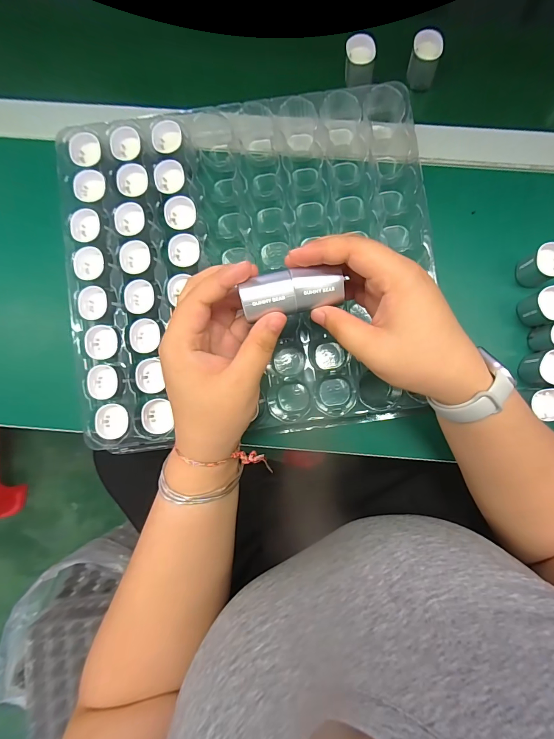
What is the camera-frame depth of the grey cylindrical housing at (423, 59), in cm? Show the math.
Opposite edges: (432, 28), (418, 91)
Real span across the line of sight ≈ 6.6 cm
Apparent span = √((432 − 418)² + (91 − 28)²) = 65 px
Focal length ≈ 340 px
Depth = focal length × real span / apparent span = 340 × 6.6 / 65 = 34.5 cm
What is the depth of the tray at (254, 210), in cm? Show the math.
Opposite edges: (68, 290), (431, 242)
Real span across the line of sight ≈ 35.0 cm
Apparent span = √((431 − 68)² + (290 − 242)²) = 366 px
Depth = focal length × real span / apparent span = 340 × 35.0 / 366 = 32.5 cm
